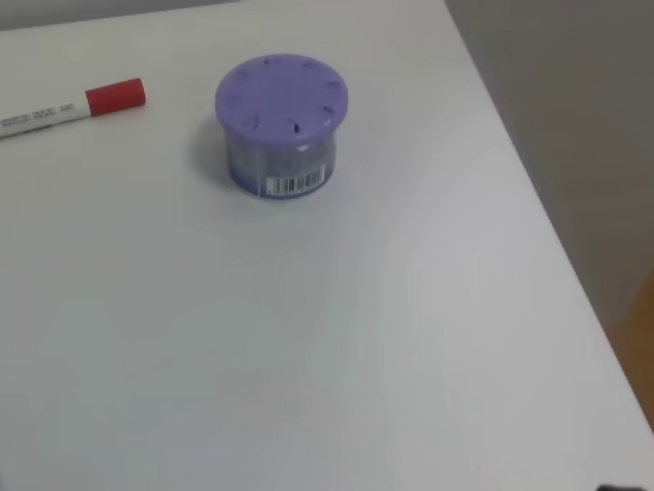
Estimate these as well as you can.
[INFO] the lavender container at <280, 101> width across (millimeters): 63
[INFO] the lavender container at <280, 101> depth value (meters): 0.480
